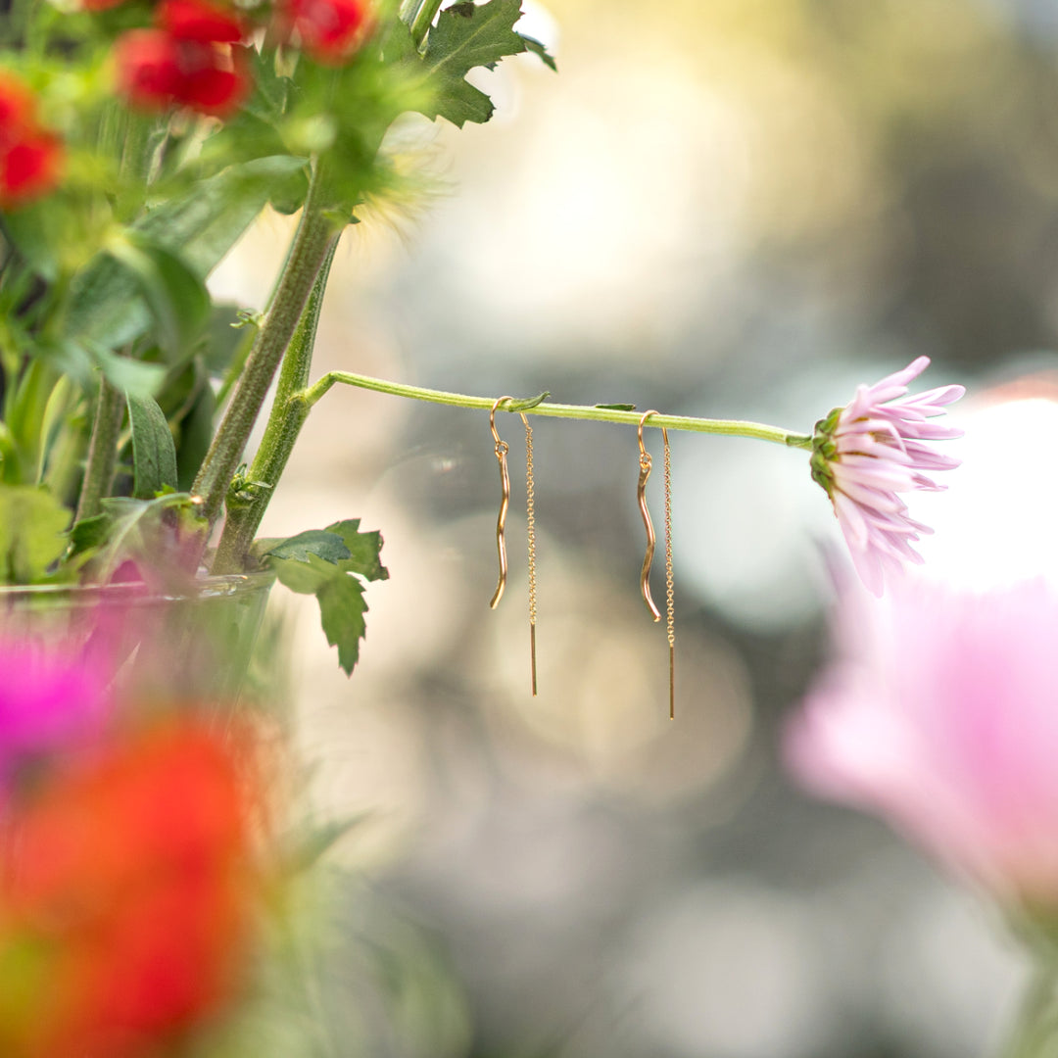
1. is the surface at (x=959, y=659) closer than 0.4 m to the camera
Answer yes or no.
Yes.
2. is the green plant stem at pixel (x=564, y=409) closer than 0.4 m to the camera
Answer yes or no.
Yes.
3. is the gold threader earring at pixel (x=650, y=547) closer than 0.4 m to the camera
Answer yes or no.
Yes.
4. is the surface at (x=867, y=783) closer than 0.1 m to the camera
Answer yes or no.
No.
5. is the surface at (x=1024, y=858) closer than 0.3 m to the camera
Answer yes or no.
Yes.
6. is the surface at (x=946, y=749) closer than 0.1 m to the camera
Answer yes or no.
No.
